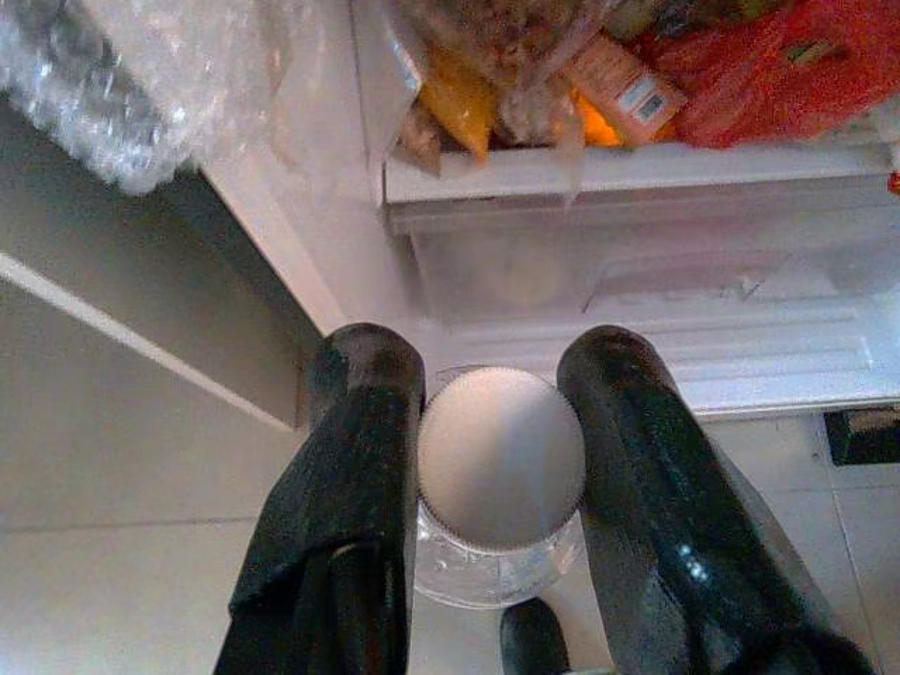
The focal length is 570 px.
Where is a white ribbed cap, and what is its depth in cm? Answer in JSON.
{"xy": [501, 443], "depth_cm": 8.3}
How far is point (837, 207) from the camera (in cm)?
44.4
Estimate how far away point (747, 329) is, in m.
0.634
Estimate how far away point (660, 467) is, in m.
0.064
